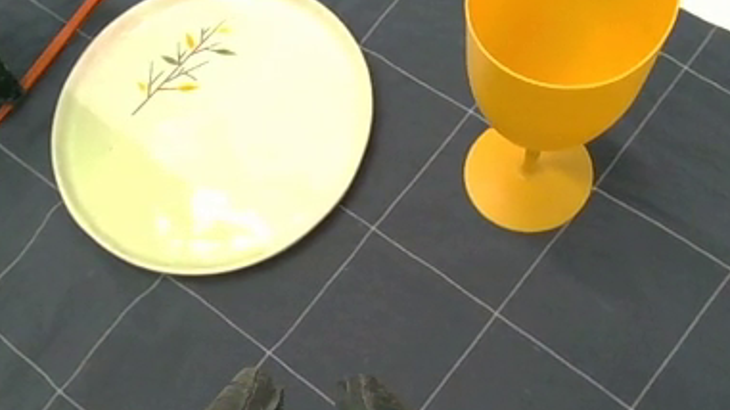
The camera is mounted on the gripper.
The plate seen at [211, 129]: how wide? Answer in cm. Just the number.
21
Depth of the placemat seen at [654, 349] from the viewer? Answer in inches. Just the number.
16
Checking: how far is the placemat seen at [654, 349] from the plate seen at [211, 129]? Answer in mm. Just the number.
295
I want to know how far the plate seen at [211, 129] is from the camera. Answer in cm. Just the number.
48
